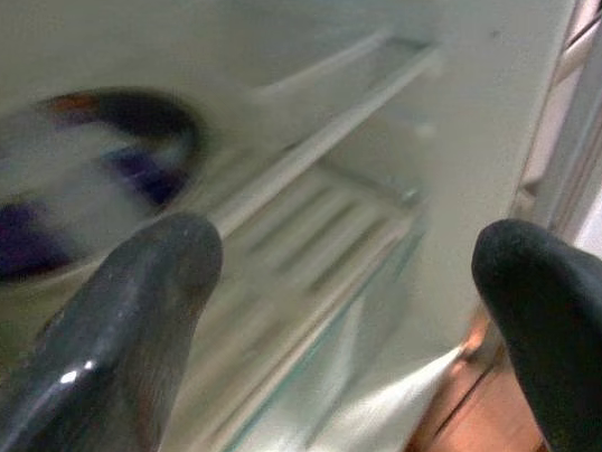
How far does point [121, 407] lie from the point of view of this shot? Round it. It's roughly 6cm from the lens.
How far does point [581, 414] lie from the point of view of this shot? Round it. It's roughly 7cm from the lens.
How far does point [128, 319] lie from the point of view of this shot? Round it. It's roughly 6cm from the lens.
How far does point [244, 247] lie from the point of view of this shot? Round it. It's roughly 41cm from the lens.
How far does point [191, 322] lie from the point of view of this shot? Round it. It's roughly 9cm from the lens.
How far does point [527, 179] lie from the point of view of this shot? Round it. It's roughly 42cm from the lens.
